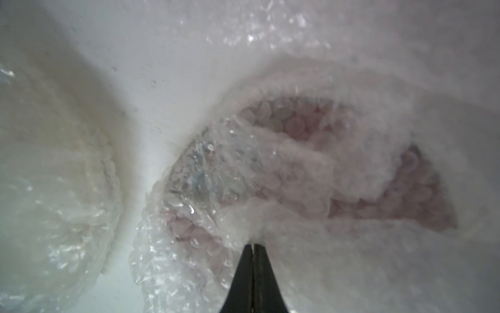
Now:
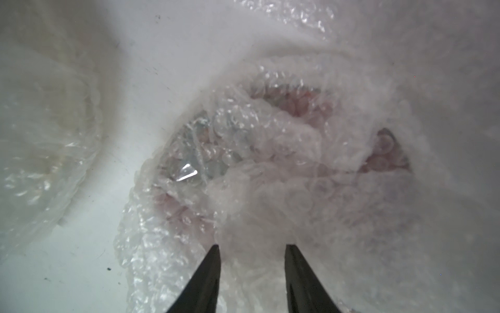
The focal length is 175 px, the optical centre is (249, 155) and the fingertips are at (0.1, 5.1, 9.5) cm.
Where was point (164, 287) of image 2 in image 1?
out of view
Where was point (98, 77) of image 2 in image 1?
[111, 149]
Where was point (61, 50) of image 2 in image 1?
[77, 136]
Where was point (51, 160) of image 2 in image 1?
[83, 231]
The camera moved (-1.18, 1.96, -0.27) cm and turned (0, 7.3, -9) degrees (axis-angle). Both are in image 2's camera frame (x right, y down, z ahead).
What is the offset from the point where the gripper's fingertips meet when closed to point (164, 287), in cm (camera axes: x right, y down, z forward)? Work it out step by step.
In image 1: out of view, so can't triangulate
Estimated depth ≈ 10.5 cm
Right of the camera ≈ -5.2 cm
Down from the camera ≈ 7.3 cm
Offset = (right, down, depth) − fingertips = (-5.2, 7.3, 10.5) − (0.1, 5.1, 9.5) = (-5.3, 2.2, 1.0) cm
Would the fingertips close on that exact spot? no
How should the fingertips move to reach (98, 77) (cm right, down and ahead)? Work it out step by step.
In image 1: (111, 149)
Lens distortion: small, but non-square pixels can throw off triangulation
Estimated depth ≈ 10.5 cm
Right of the camera ≈ -9.1 cm
Down from the camera ≈ -4.4 cm
Offset = (right, down, depth) − fingertips = (-9.1, -4.4, 10.5) − (0.1, 5.1, 9.5) = (-9.2, -9.5, 1.0) cm
Would the fingertips close on that exact spot? no
